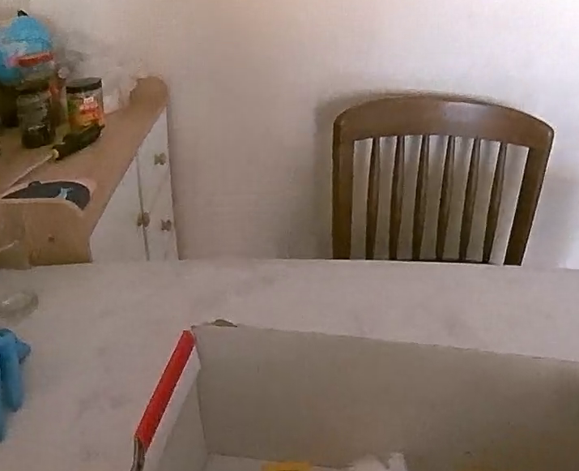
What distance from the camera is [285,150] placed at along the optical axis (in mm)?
1159

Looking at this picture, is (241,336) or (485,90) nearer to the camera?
(241,336)

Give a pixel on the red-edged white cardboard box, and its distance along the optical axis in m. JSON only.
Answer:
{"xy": [406, 401], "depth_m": 0.334}

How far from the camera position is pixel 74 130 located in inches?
35.26

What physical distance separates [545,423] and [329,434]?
13.1 cm

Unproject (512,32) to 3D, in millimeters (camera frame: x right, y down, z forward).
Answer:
(396, -393, 1036)

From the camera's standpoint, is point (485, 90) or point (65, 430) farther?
point (485, 90)

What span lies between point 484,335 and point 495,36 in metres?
0.744

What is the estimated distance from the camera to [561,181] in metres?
1.200

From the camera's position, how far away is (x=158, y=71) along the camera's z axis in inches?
43.31

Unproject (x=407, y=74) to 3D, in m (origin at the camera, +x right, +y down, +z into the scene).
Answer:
(0.208, -0.301, 1.081)

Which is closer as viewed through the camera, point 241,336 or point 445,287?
point 241,336

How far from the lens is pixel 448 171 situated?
1.133 m

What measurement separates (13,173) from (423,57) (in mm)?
721

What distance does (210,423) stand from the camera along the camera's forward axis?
1.193 feet

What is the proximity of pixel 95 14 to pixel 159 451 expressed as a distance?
38.56 inches

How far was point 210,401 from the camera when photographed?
14.06 inches

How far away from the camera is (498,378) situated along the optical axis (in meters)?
0.316
